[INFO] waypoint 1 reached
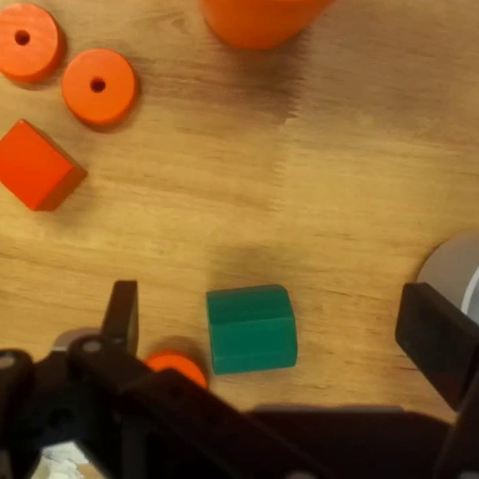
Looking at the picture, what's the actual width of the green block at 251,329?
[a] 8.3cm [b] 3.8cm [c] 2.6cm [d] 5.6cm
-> b
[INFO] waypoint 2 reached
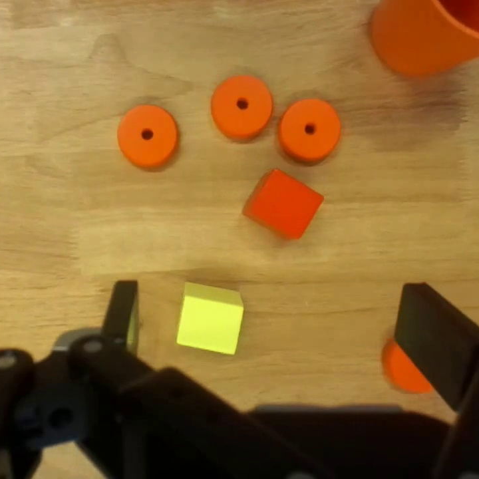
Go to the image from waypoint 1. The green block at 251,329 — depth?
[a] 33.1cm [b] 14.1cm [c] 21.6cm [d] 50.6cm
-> c
